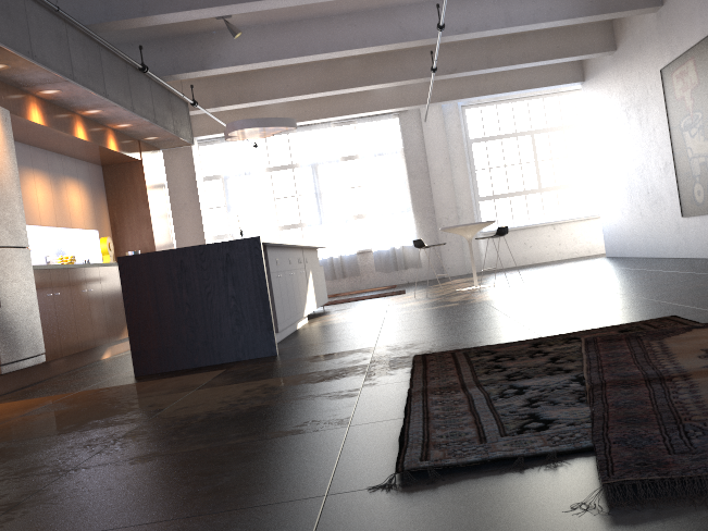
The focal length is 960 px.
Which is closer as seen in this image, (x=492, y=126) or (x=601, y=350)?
(x=601, y=350)

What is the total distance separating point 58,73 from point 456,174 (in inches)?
525

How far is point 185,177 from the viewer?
18795 mm

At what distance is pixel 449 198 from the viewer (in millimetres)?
21234

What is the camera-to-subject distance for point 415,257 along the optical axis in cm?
2119

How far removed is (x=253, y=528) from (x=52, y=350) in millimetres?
7128

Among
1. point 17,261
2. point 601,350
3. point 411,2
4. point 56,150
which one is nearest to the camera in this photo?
point 601,350

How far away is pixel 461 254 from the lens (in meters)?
21.2

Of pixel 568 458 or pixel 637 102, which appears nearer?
pixel 568 458

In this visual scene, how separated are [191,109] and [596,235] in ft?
32.4

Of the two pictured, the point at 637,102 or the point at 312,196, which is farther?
the point at 312,196

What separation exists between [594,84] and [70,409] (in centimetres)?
1375

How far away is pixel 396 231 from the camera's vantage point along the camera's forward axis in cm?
2125

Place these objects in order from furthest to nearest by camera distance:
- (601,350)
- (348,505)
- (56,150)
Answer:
(56,150) → (601,350) → (348,505)

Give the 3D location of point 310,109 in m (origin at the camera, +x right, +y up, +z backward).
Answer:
(-0.83, 3.02, -18.74)

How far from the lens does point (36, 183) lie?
10948mm

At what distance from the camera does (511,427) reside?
3.19 meters

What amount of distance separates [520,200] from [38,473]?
726 inches

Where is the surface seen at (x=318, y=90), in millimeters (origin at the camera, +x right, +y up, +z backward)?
(-583, 2865, -15874)

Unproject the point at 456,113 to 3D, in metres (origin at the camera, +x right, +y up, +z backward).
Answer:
(2.28, 3.38, -21.32)

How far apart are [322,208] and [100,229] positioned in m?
8.95

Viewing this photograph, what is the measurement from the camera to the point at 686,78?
478 inches

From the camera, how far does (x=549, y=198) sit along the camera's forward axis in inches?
847
